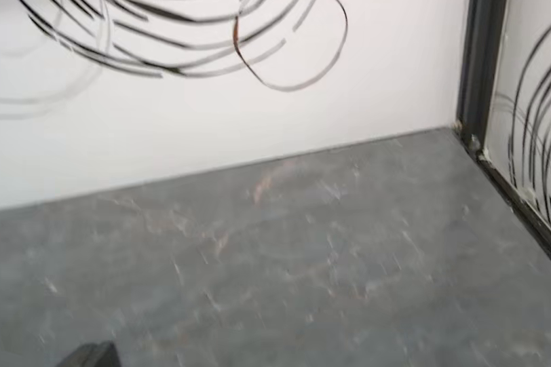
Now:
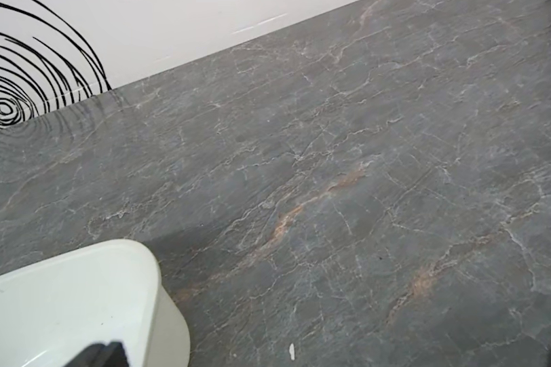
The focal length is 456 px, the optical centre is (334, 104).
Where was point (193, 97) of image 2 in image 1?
[24, 265]
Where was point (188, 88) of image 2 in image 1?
[23, 248]
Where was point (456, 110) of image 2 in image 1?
out of view
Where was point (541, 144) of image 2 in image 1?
out of view
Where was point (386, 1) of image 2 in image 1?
[288, 173]
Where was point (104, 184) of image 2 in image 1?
out of view
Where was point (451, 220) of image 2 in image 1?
out of view
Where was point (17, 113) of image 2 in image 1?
out of view
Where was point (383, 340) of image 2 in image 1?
out of view
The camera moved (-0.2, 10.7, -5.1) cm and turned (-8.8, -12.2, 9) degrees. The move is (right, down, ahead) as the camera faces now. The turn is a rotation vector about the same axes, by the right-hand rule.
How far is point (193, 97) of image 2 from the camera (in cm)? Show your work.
Match in image 1: (24, 265)
Lens distortion: small, but non-square pixels can throw off triangulation
Estimated depth ≈ 51.3 cm
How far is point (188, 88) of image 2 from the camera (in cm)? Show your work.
Match in image 1: (23, 248)
Lens distortion: small, but non-square pixels can throw off triangulation
Estimated depth ≈ 53.1 cm
